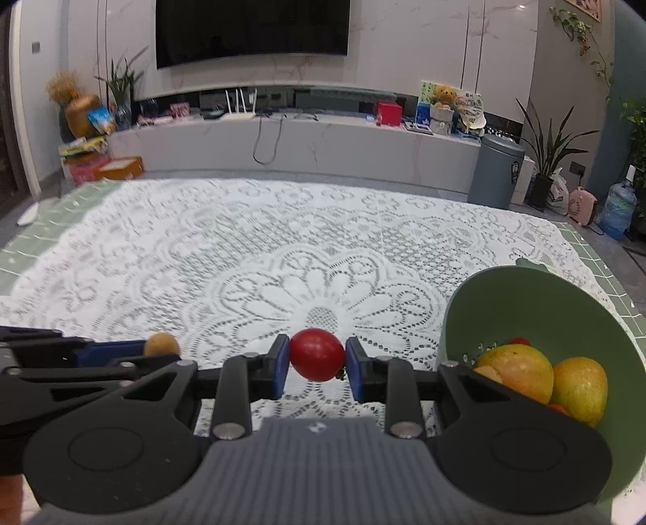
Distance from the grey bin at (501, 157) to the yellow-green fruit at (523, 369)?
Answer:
1464 millimetres
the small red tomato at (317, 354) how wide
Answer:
26 millimetres
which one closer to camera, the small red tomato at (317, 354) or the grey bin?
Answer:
The small red tomato
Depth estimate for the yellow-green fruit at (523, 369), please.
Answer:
163 millimetres
